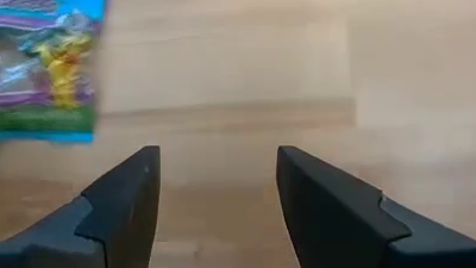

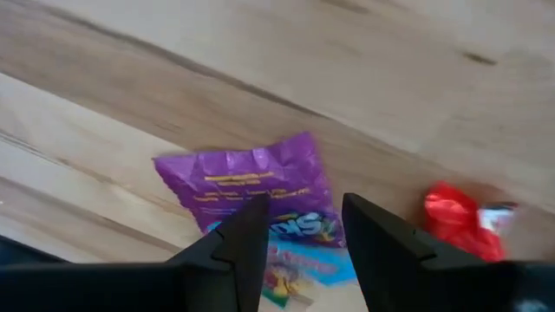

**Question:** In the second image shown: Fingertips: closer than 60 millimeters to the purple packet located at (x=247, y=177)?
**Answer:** yep

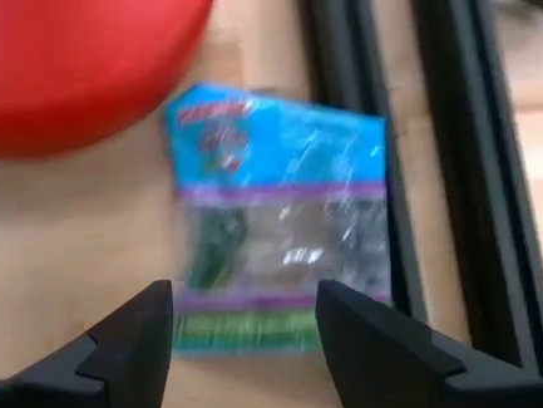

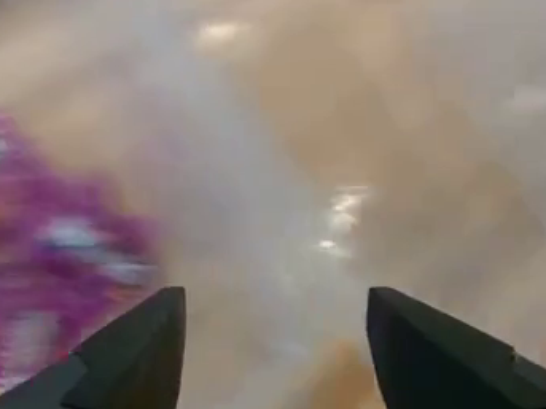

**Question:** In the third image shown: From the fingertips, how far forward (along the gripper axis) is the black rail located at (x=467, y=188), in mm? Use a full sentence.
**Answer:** Along the gripper's pointing direction, the black rail located at (x=467, y=188) lies ahead of the fingertips by 75 millimeters.

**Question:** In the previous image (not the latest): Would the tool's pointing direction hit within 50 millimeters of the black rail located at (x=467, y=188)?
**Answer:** nope

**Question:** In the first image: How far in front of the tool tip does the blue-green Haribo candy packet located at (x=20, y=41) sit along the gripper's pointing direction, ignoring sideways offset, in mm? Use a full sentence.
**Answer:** Along where the gripper points, the separation between its tips and the blue-green Haribo candy packet located at (x=20, y=41) is 73 millimeters.

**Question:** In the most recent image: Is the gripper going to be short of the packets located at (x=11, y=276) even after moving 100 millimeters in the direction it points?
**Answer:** yep

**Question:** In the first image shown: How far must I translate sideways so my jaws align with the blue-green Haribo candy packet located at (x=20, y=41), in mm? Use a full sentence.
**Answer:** The sideways correction needed to align the end effector with the blue-green Haribo candy packet located at (x=20, y=41) is 86 millimeters left.

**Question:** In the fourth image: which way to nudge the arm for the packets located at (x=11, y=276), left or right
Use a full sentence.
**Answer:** To reach the packets located at (x=11, y=276), the hand has to go left.

